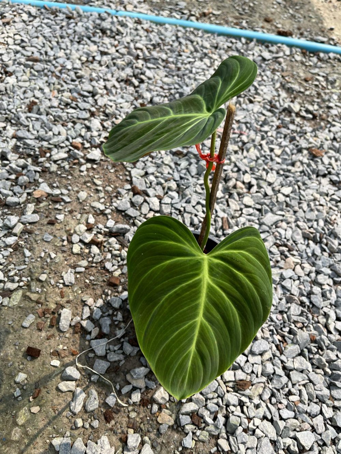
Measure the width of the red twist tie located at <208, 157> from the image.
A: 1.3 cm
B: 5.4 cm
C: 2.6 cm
C
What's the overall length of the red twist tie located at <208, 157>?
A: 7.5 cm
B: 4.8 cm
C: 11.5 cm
B
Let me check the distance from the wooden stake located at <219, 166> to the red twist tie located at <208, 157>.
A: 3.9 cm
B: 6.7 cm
A
